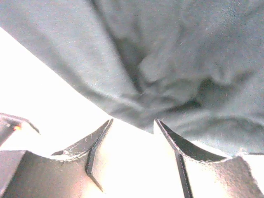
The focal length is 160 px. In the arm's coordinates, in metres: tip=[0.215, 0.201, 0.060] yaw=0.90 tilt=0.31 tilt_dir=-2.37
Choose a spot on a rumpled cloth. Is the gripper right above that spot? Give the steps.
Rumpled cloth: pixel (165, 62)
Spot straight below the gripper: (148, 83)
Gap right in the picture ≈ 0.015 m
Gap up in the picture ≈ 0.032 m
Picture right, in the arm's axes = (cos(yaw), sin(yaw)) = (cos(0.90), sin(0.90)) = (0.622, 0.783)
Picture up, in the arm's axes = (-sin(yaw), cos(yaw)) = (-0.783, 0.622)
Move = gap right · picture right + gap up · picture up = 0.015 · (0.622, 0.783) + 0.032 · (-0.783, 0.622) = (-0.016, 0.032) m
Goal = tip + move = (0.215, 0.201) + (-0.016, 0.032) = (0.199, 0.233) m
Distance to move = √((-0.016)² + 0.032²) = 0.036 m
Lined up (within 0.02 m)? 0.036 ≥ 0.02, so no
